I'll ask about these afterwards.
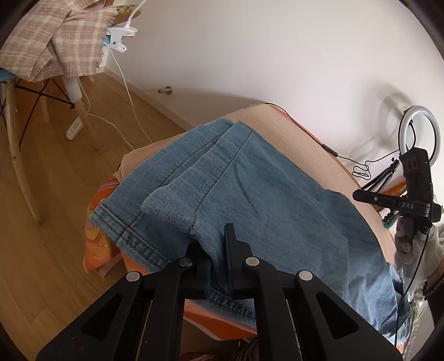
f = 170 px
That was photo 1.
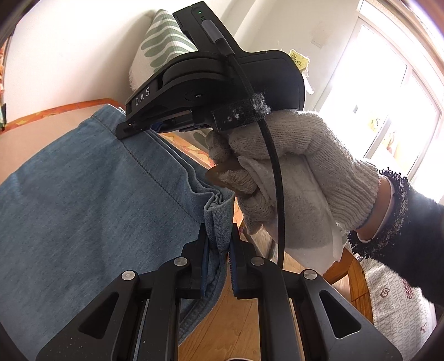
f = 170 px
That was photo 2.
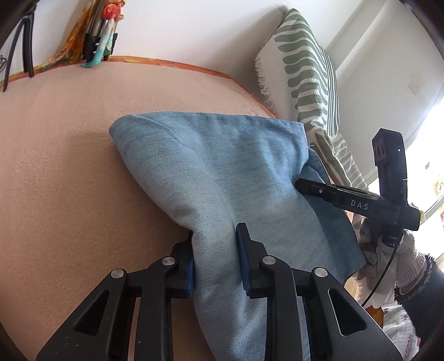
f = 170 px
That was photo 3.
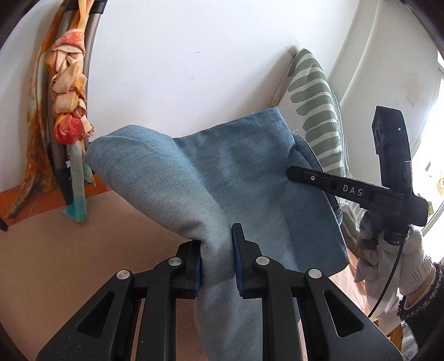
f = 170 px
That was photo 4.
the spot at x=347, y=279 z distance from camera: 0.272 metres
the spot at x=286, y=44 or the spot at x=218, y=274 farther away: The spot at x=286, y=44
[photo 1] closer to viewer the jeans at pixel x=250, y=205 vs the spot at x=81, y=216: The jeans at pixel x=250, y=205
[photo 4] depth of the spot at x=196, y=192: 0.112 metres
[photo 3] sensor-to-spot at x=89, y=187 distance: 0.110 metres
